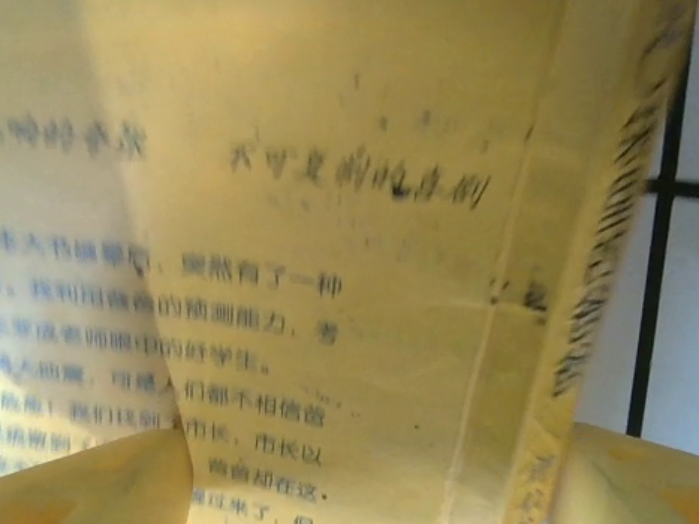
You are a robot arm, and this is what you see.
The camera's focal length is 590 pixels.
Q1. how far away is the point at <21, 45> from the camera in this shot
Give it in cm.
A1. 6.9 cm

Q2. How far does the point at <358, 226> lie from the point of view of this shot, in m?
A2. 0.072 m

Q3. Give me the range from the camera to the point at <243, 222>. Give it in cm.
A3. 7.4 cm

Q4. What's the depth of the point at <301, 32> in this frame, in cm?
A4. 6.3 cm

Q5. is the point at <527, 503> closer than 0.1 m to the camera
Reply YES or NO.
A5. YES

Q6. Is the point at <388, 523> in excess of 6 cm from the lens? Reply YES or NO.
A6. YES

